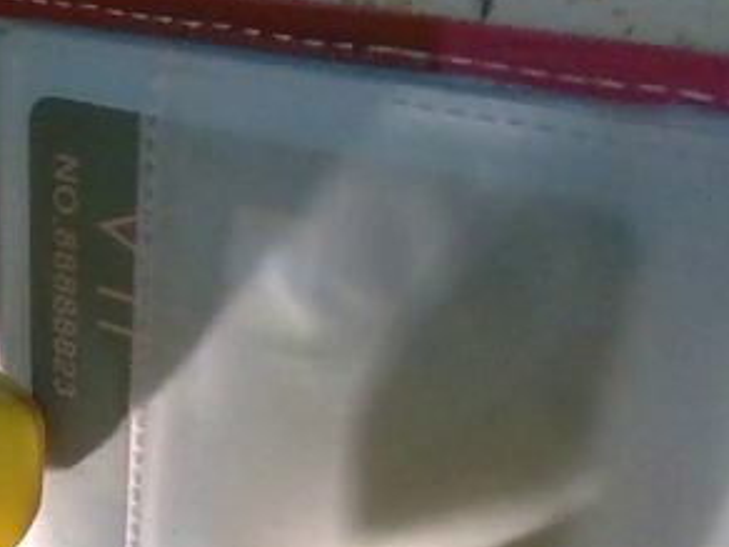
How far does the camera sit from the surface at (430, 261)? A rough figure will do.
83mm
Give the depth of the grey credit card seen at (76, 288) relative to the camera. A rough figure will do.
100mm
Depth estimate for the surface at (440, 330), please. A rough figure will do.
85mm
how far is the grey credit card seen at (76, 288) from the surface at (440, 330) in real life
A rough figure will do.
39mm
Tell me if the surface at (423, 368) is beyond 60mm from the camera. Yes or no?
Yes
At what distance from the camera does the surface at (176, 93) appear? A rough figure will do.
89mm
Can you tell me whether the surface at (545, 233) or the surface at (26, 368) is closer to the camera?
The surface at (545, 233)
